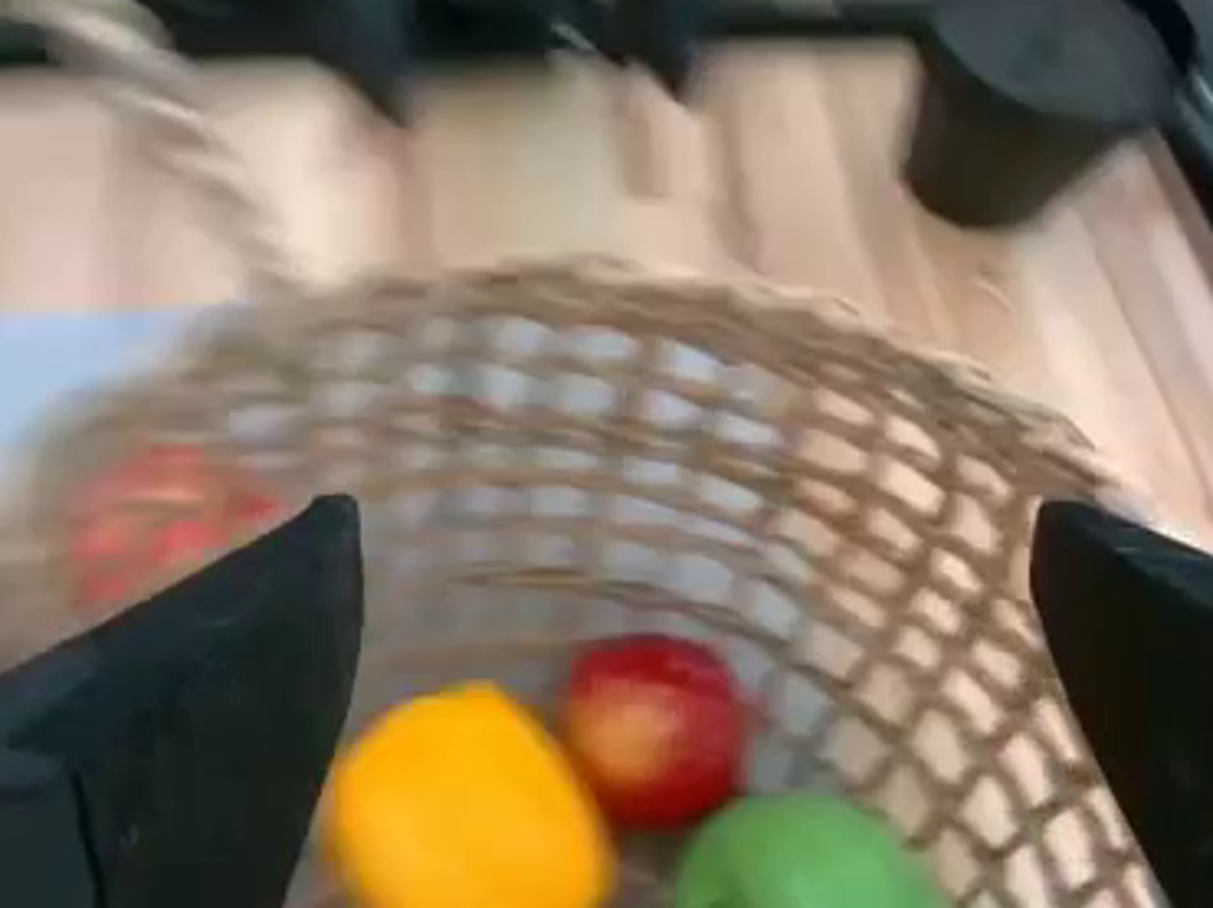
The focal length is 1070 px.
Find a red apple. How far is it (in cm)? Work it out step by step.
Pixel: (657, 716)
Endpoints: (655, 634), (655, 827)
Apparent size = 827 - 634 = 193 px
True size ≈ 5.5 cm
Depth = focal length · true size / apparent size = 1070 · 5.5 / 193 = 30.5 cm
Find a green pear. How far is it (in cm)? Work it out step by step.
Pixel: (801, 873)
Endpoints: (683, 867), (926, 867)
Apparent size = 926 - 683 = 243 px
True size ≈ 6.6 cm
Depth = focal length · true size / apparent size = 1070 · 6.6 / 243 = 29.1 cm
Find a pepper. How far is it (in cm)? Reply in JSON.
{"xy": [467, 837], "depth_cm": 28.3}
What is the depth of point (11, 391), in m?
0.423
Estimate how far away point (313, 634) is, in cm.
9.0
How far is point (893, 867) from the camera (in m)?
0.284
